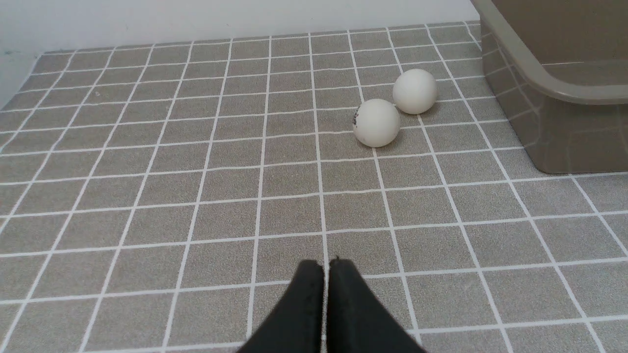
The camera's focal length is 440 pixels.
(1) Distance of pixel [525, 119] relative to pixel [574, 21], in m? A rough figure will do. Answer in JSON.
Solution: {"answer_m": 0.18}
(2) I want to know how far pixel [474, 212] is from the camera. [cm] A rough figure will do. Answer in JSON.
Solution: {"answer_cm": 31}
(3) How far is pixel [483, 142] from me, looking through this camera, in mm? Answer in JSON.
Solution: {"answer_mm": 369}
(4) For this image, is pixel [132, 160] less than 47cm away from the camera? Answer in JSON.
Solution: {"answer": true}
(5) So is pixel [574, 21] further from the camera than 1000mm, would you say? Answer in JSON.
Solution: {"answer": false}
